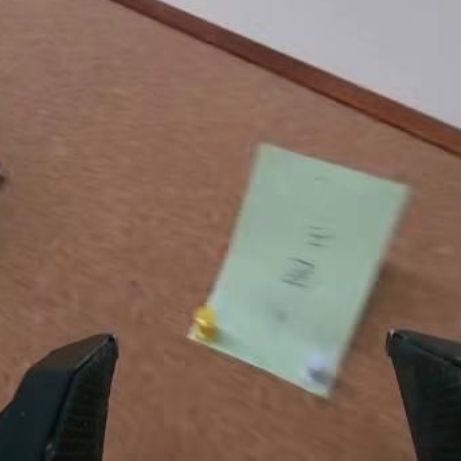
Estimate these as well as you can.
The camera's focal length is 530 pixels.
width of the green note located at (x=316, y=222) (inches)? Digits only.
2.0

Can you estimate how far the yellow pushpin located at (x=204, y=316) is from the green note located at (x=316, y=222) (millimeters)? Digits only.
50

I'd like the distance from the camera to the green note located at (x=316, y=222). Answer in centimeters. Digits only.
18.1

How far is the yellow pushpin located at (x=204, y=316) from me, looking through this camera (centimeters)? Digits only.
18.4

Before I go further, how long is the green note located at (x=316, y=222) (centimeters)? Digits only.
7.3

